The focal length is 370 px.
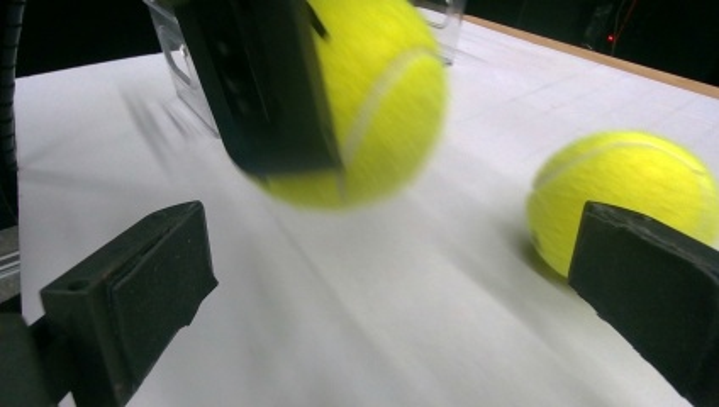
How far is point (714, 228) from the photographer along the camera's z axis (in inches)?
5.05

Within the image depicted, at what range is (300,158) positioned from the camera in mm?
77

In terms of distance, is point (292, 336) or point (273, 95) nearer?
point (273, 95)

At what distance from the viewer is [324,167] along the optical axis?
3.13 inches

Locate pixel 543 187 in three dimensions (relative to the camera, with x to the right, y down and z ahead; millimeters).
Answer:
(77, -7, 152)

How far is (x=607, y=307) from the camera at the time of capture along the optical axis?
8.1cm

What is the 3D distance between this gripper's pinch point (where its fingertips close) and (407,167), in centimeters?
2.4

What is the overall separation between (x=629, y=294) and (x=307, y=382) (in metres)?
0.10

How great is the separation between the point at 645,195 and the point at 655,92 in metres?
0.28

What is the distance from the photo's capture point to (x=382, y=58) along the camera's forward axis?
8.1cm

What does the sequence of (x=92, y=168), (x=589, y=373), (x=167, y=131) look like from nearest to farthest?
(x=589, y=373), (x=92, y=168), (x=167, y=131)

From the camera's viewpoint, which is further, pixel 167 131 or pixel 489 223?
pixel 167 131

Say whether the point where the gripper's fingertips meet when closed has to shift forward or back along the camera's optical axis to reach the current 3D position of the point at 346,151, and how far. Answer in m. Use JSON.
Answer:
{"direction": "back", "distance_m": 0.028}

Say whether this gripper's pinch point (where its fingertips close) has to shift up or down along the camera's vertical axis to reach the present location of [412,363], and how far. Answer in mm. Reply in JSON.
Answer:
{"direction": "down", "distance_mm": 54}

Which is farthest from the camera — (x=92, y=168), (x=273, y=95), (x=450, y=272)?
(x=92, y=168)

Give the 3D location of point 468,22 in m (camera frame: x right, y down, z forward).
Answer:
(0.145, -0.238, 0.484)

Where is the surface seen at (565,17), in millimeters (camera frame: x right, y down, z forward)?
(780, -700, 1380)

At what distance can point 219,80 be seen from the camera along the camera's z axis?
68 mm

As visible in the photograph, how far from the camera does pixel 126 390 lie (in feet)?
0.20

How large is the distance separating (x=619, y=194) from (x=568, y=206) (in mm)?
17

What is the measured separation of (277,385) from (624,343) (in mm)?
136

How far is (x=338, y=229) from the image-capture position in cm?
19.0

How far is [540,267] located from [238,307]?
13.9cm

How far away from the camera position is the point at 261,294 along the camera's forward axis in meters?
0.16

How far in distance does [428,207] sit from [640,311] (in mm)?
133

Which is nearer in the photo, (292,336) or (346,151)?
(346,151)

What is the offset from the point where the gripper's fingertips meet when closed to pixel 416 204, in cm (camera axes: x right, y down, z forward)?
(2.3, -0.6, 9.5)
